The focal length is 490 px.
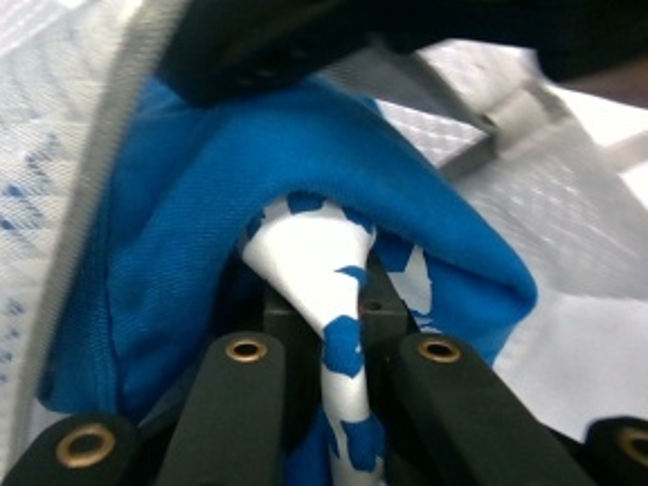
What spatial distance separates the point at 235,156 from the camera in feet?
0.314

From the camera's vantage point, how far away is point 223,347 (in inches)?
2.81

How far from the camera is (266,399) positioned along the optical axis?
0.201ft

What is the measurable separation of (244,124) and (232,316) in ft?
0.124

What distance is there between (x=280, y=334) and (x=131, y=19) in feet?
0.181

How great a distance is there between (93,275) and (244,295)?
2.8 cm

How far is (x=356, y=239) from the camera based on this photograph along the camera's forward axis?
3.42 inches

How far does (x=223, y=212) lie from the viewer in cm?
7.9

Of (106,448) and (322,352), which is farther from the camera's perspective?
(322,352)

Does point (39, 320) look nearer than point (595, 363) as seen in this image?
Yes

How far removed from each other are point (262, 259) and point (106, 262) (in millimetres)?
29

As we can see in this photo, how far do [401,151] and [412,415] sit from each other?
0.047m

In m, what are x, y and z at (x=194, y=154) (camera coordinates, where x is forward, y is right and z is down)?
(0.099, -0.027, -0.018)

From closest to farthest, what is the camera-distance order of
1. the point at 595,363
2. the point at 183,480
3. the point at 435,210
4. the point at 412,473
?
the point at 183,480 → the point at 412,473 → the point at 435,210 → the point at 595,363

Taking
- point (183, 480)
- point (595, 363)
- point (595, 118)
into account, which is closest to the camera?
point (183, 480)

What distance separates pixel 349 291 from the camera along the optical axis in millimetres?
81

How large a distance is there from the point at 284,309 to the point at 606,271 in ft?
0.602

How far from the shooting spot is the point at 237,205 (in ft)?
0.263

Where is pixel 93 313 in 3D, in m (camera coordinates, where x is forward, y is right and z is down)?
(0.084, -0.042, 0.013)

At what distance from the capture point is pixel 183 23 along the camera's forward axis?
7.6cm

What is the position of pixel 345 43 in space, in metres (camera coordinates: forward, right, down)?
(0.077, 0.003, -0.031)

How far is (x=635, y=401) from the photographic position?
0.709 ft
